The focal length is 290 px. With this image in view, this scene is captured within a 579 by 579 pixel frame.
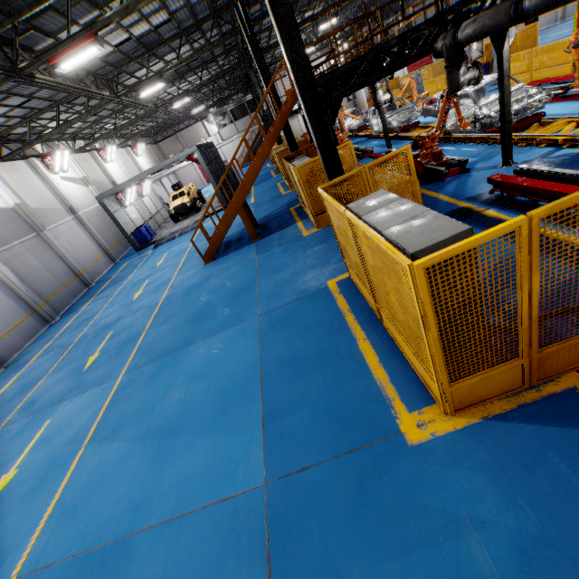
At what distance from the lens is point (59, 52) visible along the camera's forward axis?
892cm

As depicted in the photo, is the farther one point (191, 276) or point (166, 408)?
point (191, 276)

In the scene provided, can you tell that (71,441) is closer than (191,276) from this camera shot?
Yes

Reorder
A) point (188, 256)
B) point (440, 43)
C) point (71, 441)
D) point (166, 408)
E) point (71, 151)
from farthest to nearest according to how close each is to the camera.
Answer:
point (71, 151) → point (188, 256) → point (440, 43) → point (71, 441) → point (166, 408)

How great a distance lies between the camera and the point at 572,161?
711 cm

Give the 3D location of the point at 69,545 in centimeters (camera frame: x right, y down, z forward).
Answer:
(-325, 377, 427)

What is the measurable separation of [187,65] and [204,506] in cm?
2528

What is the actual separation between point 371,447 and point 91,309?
595 inches

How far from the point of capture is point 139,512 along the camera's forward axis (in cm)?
422

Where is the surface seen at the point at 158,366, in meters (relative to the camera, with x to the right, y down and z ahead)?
(-3.29, 1.95, 7.29)

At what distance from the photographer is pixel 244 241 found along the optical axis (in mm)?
12992

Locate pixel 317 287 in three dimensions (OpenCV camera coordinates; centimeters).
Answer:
(71, -6, 724)

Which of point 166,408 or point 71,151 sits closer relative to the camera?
point 166,408

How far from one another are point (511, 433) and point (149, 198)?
31127 millimetres

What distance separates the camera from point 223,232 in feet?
39.4

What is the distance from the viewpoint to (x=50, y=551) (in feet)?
14.1

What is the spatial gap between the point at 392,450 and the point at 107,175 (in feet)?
103

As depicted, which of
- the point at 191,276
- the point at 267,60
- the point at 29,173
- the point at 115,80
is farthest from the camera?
the point at 267,60

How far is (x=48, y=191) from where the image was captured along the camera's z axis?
18.8m

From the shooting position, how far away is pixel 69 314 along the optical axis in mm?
15328

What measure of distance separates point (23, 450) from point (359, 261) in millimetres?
8690

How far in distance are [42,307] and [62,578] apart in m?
14.8

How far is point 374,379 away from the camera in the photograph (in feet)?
14.5
